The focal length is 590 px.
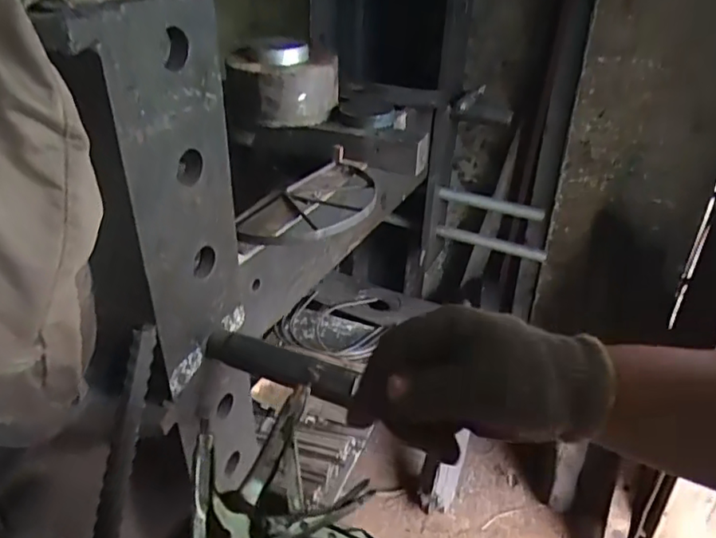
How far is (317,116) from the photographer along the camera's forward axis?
841 mm

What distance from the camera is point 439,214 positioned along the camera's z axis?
4.331 ft

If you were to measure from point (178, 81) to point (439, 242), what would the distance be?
3.220ft

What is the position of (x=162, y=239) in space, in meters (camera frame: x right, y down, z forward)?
(-0.157, -0.024, 0.471)

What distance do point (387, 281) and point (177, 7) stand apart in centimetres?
116.7

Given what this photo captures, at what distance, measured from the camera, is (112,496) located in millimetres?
482

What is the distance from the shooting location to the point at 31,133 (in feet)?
1.078

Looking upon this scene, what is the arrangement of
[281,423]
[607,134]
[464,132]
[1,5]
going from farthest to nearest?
[464,132]
[607,134]
[281,423]
[1,5]

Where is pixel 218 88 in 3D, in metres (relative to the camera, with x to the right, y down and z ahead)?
(-0.115, -0.148, 0.480)

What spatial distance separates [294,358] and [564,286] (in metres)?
1.104

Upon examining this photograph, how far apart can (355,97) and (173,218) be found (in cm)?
65.6

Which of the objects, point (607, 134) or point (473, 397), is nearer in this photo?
point (473, 397)

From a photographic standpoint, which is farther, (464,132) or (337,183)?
(464,132)

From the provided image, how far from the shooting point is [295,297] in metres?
0.861

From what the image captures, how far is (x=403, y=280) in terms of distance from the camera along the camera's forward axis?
1.550 metres

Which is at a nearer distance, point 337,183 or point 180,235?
point 180,235

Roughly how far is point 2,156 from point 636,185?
51.09 inches

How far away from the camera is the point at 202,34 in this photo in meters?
0.445

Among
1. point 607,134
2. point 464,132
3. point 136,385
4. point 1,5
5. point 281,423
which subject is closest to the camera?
point 1,5

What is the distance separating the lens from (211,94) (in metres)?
0.475

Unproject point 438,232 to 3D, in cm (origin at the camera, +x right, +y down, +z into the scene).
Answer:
(18.4, -8.3, 133.3)

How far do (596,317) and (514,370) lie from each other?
4.315 feet

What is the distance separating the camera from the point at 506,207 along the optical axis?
3.957ft
